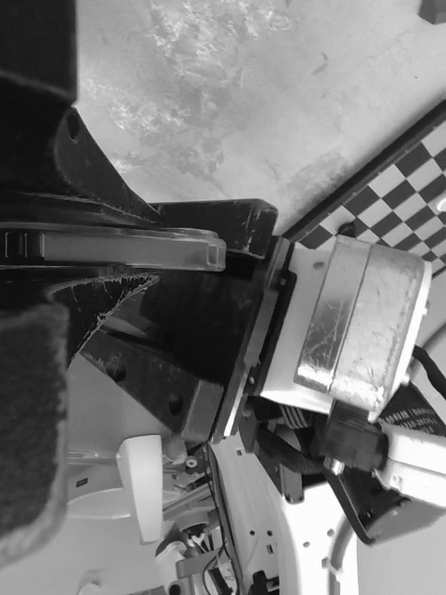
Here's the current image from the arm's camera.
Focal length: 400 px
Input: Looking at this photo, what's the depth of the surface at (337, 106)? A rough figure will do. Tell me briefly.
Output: Depth: 39 centimetres.
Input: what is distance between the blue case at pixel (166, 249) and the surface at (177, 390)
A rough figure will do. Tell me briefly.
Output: Approximately 6 centimetres.
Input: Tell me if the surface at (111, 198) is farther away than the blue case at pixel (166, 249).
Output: no
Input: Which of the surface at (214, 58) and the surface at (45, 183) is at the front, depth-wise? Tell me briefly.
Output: The closer one is the surface at (45, 183).
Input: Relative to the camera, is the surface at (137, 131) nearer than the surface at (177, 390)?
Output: no
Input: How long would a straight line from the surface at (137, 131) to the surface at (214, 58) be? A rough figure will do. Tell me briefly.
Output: They're about 9 centimetres apart.
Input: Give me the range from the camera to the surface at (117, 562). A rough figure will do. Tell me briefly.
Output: I'd say 244 centimetres.
